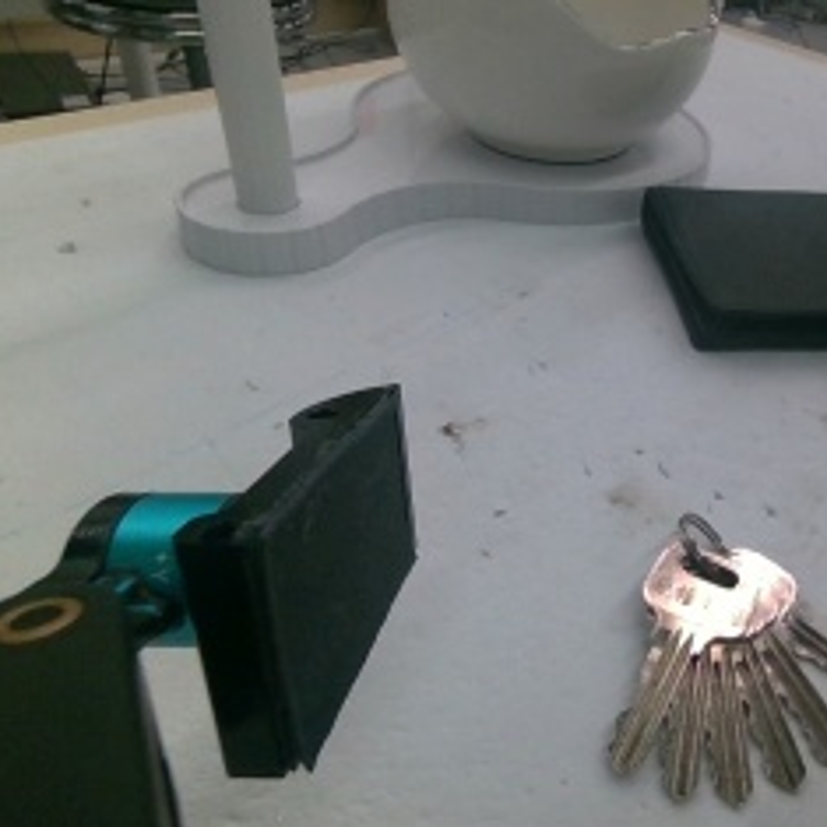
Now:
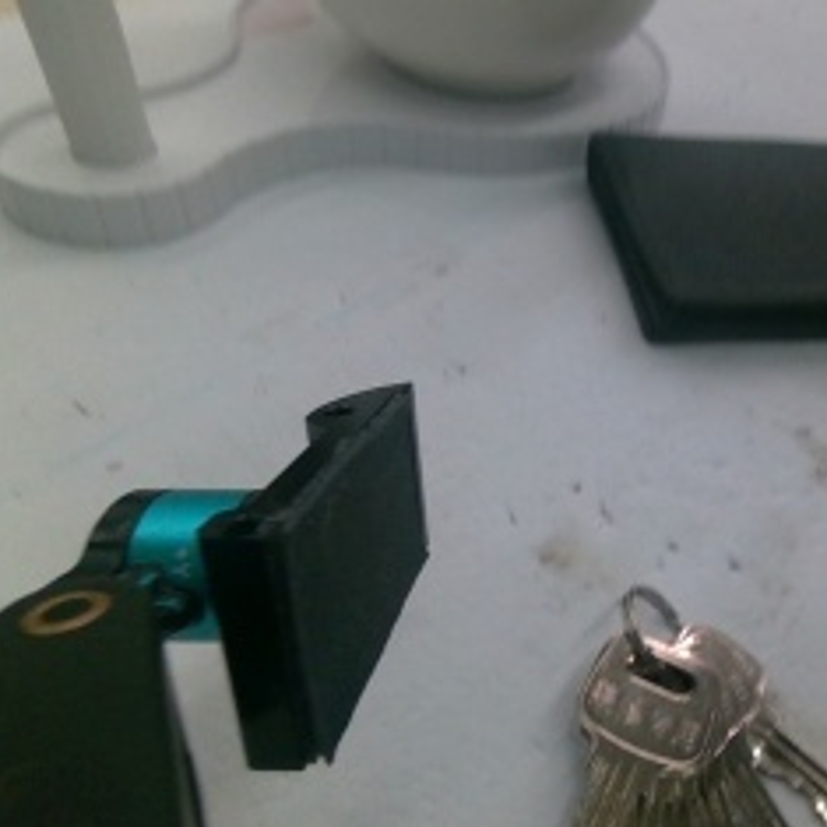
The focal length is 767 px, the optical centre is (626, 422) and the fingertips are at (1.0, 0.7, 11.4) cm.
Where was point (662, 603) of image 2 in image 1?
[709, 528]
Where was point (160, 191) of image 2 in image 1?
[304, 230]
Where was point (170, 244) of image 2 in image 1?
[310, 273]
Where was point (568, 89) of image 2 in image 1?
[625, 155]
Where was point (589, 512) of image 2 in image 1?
[649, 468]
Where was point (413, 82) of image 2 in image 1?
[497, 152]
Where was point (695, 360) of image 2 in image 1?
[735, 362]
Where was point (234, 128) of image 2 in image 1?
[358, 187]
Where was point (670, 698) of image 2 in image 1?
[718, 589]
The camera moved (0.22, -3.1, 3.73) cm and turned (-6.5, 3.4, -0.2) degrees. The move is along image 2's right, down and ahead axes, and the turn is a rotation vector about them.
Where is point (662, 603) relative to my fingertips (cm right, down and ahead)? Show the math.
Match in image 1: (709, 528)
Lens distortion: small
Without the rotation = (709, 528) rotated by (6.5, -3.4, 0.2) degrees = (662, 440)
Disparity in y = 440 - 603 = -163 px
Pixels from centre = 440 - 422 = 18 px
Depth = (focal length * move down - pixels from centre * move ahead) / disparity = (767 * (-3.1) - 18 * 3.73) / (-163) = (-2377.7 - 67.14) / (-163) = -2444.84 / (-163) = 15.0 cm
Right of the camera = (x - centre x) * depth / focal length = (662 - 626) * 15.0 / 767 = 0.7 cm
Down from the camera = (y - centre y) * depth / focal length = (603 - 422) * 15.0 / 767 = 3.5 cm
From the fingertips = (right, down, depth) - fingertips = (0.7, 3.5, 15.0) - (1.0, 0.7, 11.4) = (-0.3, 2.8, 3.6) cm
If I closed now, would that point be between the fingertips? no
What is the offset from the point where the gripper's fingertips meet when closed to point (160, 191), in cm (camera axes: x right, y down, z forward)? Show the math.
Match in image 1: (304, 230)
Lens distortion: small
Without the rotation = (304, 230) rotated by (6.5, -3.4, 0.2) degrees = (237, 126)
Disparity in x = 237 - 160 = 77 px
Pixels from centre = 237 - 626 = -389 px
Depth = (focal length * move right - pixels from centre * move ahead) / disparity = (767 * 0.22 - (-389) * 3.73) / 77 = (168.74 - (-1450.97)) / 77 = 1619.71 / 77 = 21.0 cm
Right of the camera: about -12.9 cm
Down from the camera: about -6.4 cm
From the fingertips = (right, down, depth) - fingertips = (-12.9, -6.4, 21.0) - (1.0, 0.7, 11.4) = (-13.9, -7.1, 9.6) cm
If I closed now, would that point be between the fingertips? no
